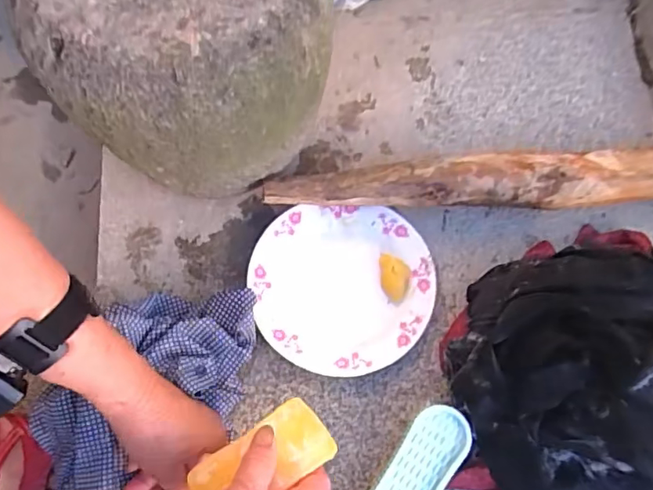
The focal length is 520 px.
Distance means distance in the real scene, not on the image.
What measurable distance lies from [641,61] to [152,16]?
0.55 meters

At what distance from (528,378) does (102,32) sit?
1.215 feet

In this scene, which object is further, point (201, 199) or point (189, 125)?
point (201, 199)

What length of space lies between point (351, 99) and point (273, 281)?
23.0 cm

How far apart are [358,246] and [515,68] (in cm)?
29.0

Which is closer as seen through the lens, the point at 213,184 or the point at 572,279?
the point at 572,279

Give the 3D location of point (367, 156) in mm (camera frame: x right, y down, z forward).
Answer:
(44, -91, 565)

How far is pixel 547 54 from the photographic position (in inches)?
24.53

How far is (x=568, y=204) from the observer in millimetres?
514

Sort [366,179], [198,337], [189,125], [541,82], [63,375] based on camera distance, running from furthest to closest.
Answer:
[541,82] → [366,179] → [198,337] → [189,125] → [63,375]

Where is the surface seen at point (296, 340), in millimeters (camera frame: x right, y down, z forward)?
(-28, 89, 468)

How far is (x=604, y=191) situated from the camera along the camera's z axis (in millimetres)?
508

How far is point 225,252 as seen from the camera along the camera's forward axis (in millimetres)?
512

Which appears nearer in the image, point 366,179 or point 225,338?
point 225,338

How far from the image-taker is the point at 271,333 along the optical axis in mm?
470

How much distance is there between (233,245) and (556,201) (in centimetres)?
31.7

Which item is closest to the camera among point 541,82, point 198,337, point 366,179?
point 198,337

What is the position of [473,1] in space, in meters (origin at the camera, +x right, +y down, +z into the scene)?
(0.171, -0.279, 0.640)

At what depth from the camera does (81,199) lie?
61.4cm

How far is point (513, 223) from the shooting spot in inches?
21.13

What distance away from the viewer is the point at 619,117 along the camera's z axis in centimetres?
59.4

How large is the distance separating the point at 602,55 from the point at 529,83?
0.10 meters

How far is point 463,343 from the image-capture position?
1.462ft
